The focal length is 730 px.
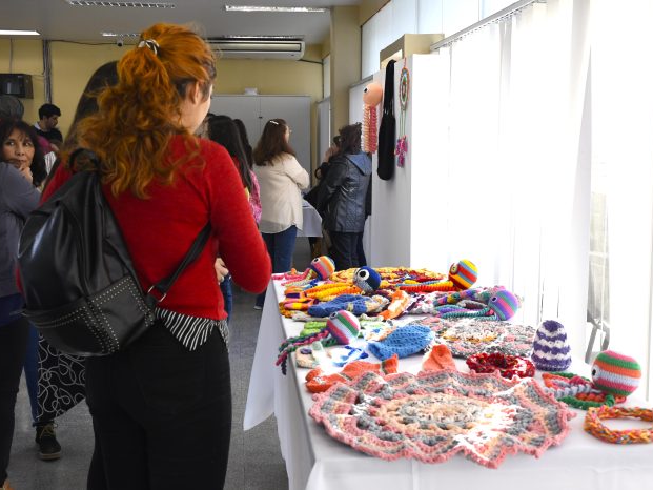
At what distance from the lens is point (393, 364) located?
1628 mm

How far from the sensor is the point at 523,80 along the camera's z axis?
2.81 meters

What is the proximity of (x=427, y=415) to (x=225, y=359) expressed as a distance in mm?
395

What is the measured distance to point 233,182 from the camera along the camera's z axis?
51.2 inches

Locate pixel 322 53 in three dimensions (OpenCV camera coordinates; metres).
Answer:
(-0.07, -2.98, 11.34)

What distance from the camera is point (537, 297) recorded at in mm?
2736

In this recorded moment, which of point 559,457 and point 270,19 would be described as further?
point 270,19

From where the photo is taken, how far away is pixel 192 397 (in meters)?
1.34

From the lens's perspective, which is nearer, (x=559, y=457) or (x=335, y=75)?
(x=559, y=457)

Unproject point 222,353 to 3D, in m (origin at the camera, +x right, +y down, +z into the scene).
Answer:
(-0.20, 0.21, 1.39)

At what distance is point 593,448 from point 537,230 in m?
1.60

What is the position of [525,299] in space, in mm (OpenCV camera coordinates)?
(763, 208, 2800)

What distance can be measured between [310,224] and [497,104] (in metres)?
3.47

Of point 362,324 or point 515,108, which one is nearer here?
point 362,324

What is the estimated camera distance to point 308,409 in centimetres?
137

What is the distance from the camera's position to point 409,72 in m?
3.89

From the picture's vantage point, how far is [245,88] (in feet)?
36.9

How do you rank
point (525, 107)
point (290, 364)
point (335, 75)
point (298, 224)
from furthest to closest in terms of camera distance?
point (335, 75), point (298, 224), point (525, 107), point (290, 364)

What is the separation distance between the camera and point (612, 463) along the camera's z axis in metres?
1.23

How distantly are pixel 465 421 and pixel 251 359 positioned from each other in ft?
9.85

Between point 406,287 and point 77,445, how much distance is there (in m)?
1.51

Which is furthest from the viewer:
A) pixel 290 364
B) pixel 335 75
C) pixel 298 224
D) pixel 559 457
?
pixel 335 75

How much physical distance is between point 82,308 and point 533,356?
0.99m
